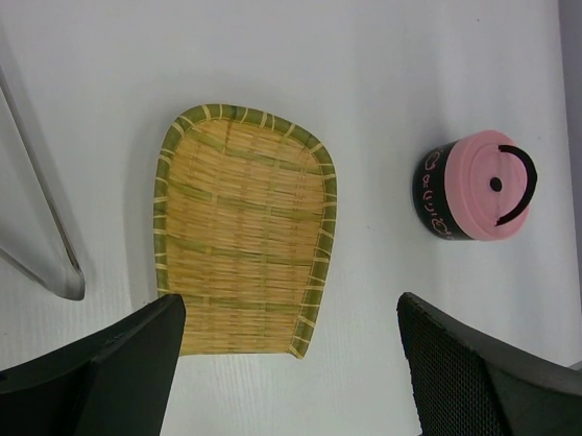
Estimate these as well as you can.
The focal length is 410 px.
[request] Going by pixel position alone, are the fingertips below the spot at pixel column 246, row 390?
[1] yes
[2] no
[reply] [2] no
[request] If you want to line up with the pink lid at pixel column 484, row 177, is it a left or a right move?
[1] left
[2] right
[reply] [2] right
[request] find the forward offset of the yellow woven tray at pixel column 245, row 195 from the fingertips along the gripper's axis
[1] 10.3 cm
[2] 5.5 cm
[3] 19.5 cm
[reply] [3] 19.5 cm
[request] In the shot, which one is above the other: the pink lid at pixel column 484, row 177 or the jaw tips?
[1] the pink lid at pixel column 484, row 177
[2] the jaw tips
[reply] [1] the pink lid at pixel column 484, row 177
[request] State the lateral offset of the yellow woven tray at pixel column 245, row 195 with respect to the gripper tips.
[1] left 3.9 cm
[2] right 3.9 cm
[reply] [1] left 3.9 cm
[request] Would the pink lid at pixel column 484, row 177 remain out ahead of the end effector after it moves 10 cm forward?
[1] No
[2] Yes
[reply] [2] Yes
